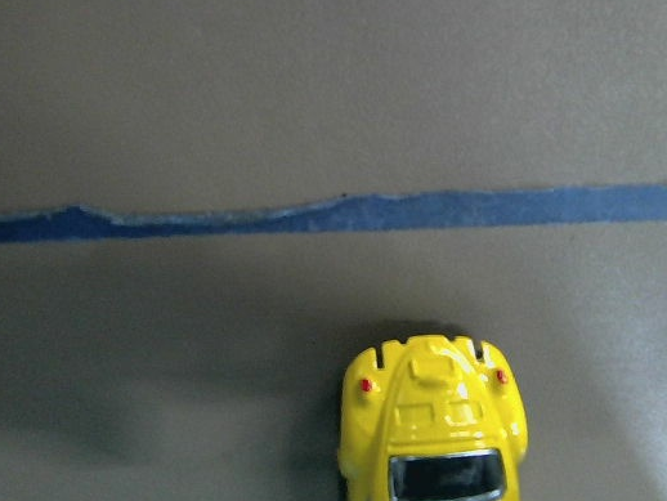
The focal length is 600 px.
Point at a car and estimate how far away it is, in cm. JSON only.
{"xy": [433, 416], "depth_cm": 13.4}
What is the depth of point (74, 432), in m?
0.164
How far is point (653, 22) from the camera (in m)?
0.135
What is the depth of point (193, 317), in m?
0.153
